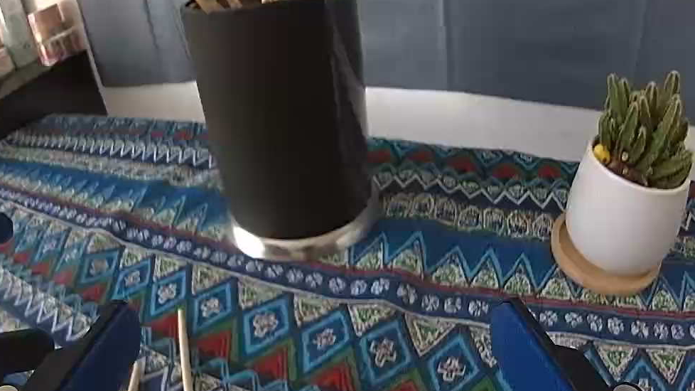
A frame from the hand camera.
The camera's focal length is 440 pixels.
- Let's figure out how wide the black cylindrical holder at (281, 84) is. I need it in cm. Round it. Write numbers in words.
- Ten centimetres.
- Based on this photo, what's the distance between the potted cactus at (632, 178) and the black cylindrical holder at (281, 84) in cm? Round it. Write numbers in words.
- Twenty centimetres.
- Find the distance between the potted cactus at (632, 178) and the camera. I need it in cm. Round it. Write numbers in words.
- Nineteen centimetres.
